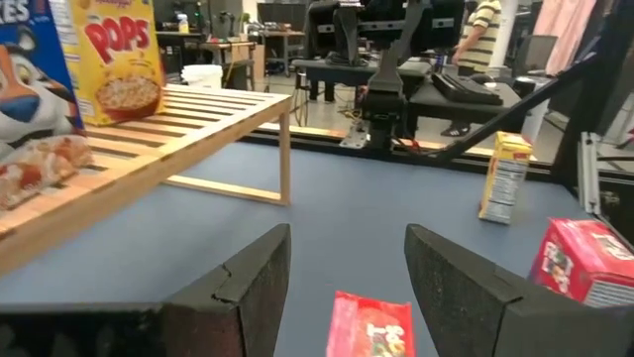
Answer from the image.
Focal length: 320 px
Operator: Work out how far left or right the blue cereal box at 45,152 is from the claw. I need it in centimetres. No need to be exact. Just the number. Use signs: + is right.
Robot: -16
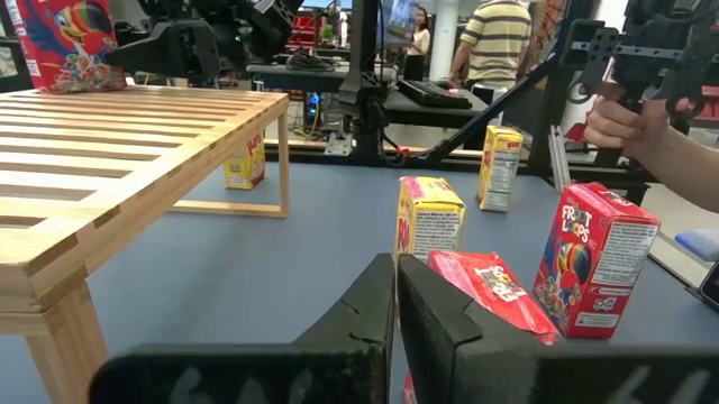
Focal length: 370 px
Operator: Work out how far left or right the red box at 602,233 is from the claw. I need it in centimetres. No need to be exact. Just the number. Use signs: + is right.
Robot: 18
